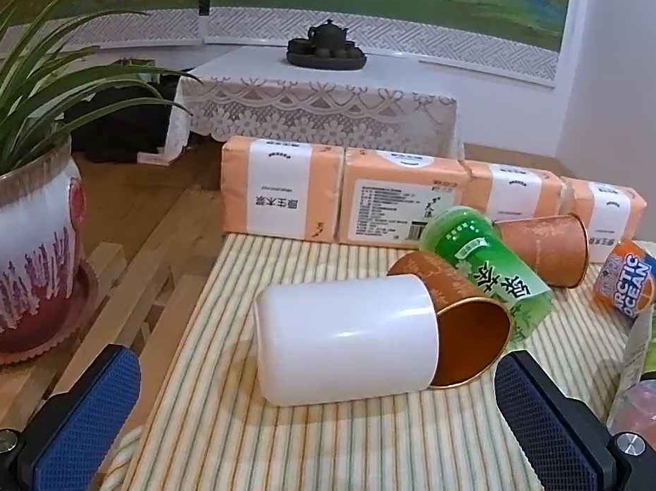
Relative to the camera, the green cup at (458, 235) sits at a depth of 33.8 cm.
The gold-lined orange cup at (474, 324) lies at a distance from the green cup at (458, 235) of about 8.4 cm.
The longest measurement of the white cup at (364, 337) is around 9.9 cm.
